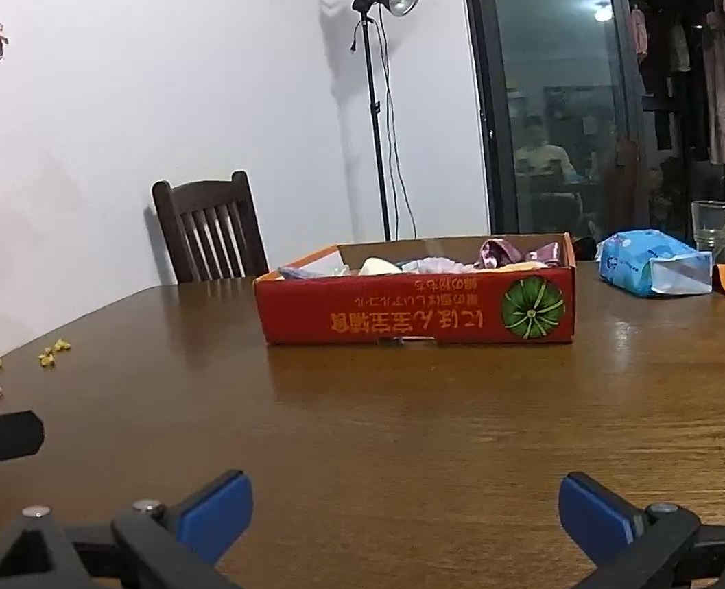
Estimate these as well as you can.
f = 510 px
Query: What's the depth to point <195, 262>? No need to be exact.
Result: 120cm.
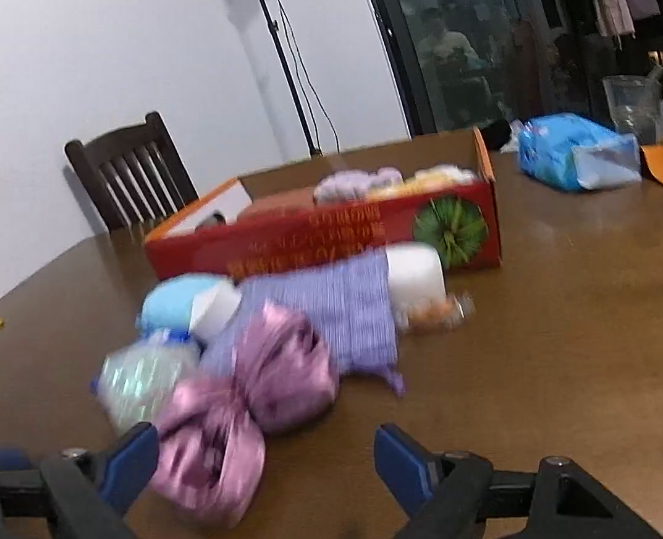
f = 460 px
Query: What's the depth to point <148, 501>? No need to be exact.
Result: 21cm.
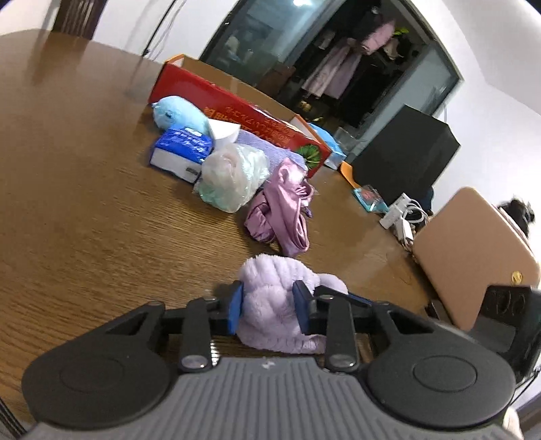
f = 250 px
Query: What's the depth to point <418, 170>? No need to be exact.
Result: 60cm.
